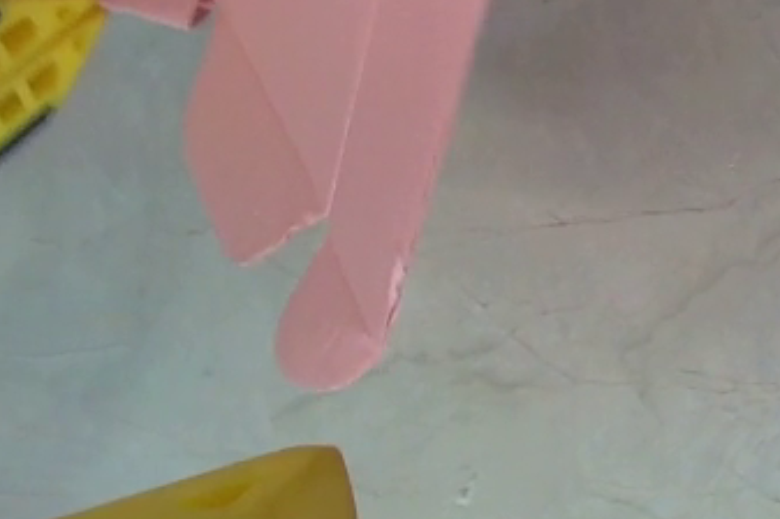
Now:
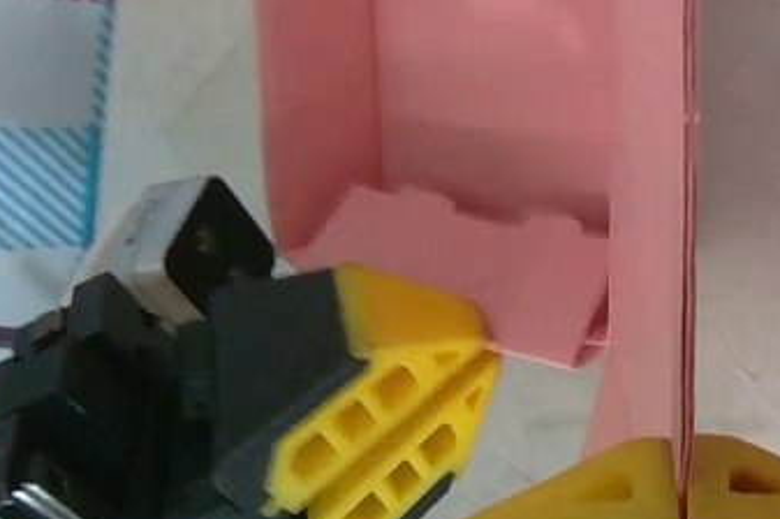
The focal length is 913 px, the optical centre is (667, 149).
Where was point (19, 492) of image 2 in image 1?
out of view
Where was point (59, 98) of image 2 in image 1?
out of view
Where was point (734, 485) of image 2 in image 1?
on the gripper
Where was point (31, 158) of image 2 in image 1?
out of view
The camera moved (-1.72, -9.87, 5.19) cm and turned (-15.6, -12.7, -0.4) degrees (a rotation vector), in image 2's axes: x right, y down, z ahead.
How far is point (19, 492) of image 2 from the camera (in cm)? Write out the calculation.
Match in image 1: out of view, so can't triangulate
Depth by eye ≈ 17.4 cm
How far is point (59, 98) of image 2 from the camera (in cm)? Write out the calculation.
Match in image 1: out of view, so can't triangulate
Depth by eye ≈ 61.3 cm
